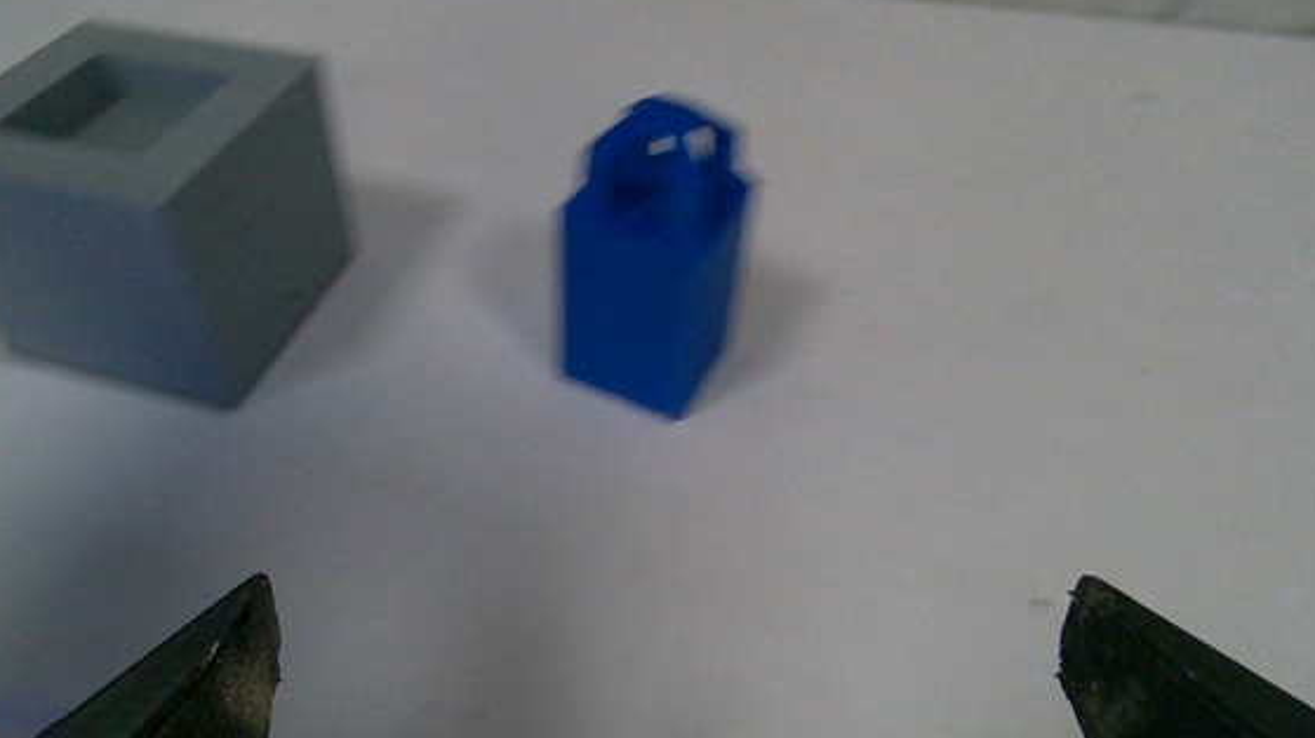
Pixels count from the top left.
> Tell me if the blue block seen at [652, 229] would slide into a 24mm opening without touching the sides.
No
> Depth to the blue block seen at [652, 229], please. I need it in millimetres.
263mm
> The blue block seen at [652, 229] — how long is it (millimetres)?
94mm
